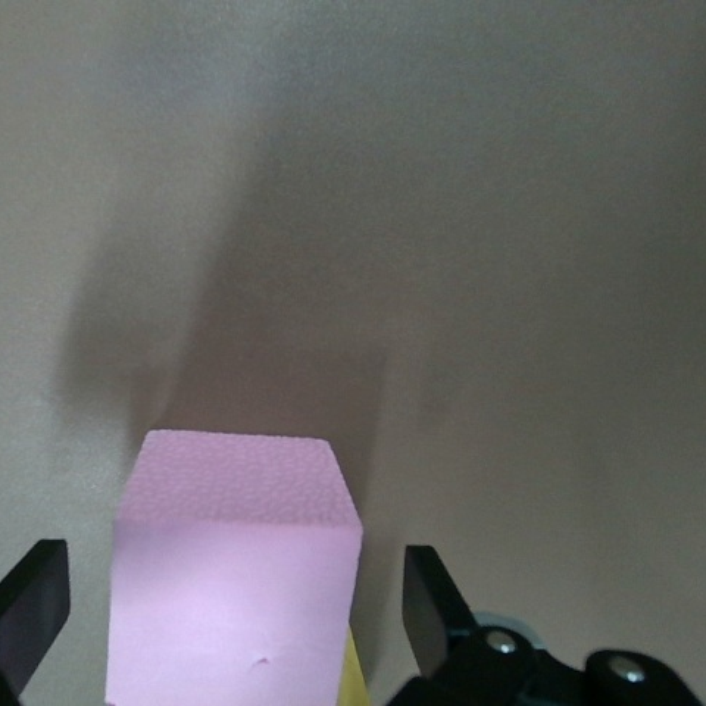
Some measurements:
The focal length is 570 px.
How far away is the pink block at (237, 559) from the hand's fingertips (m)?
0.032
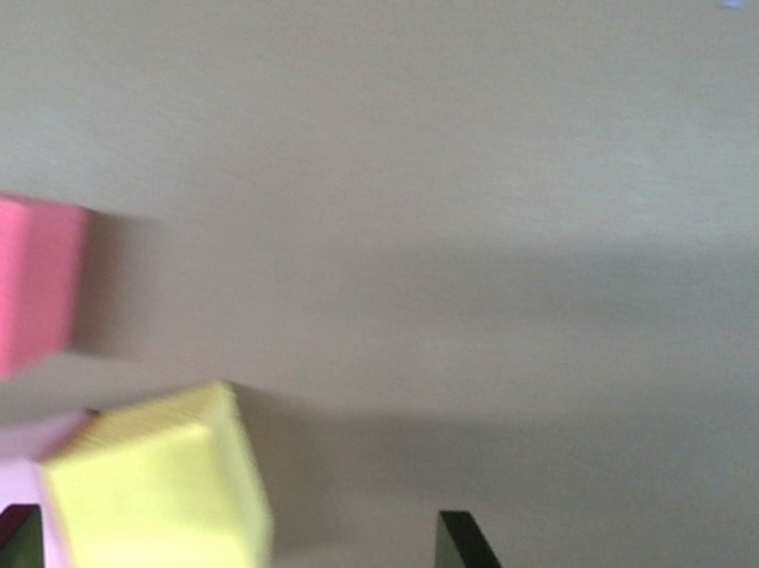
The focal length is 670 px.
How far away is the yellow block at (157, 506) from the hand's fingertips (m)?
0.070
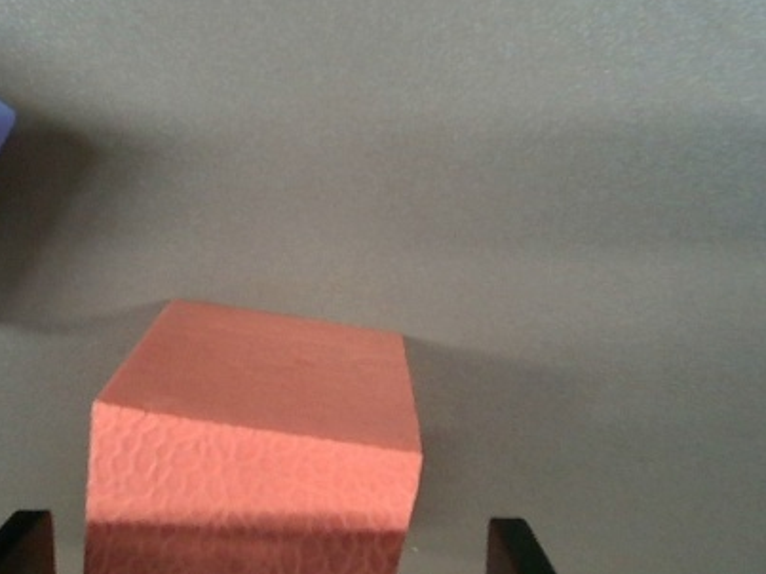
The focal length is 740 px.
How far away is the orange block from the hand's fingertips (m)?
0.037
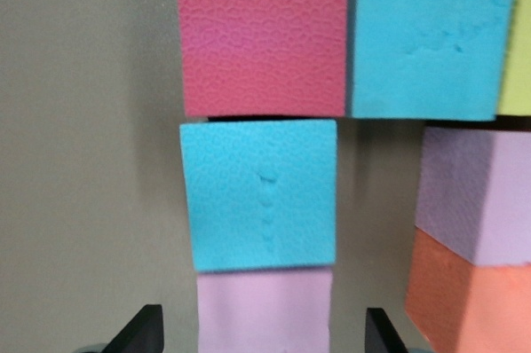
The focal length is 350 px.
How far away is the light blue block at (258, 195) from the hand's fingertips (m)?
0.069
